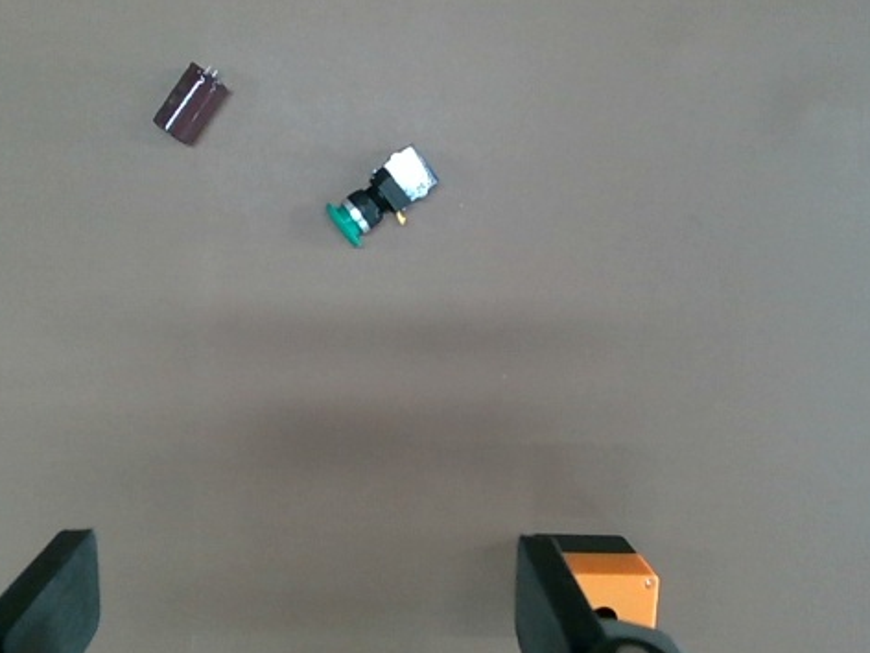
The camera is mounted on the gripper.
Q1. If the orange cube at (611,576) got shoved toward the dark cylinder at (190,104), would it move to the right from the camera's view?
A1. no

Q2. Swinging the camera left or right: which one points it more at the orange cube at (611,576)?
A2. right

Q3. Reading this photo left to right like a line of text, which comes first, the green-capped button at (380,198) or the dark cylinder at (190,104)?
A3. the dark cylinder

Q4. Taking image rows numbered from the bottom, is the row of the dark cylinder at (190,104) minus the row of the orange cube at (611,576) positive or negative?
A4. positive

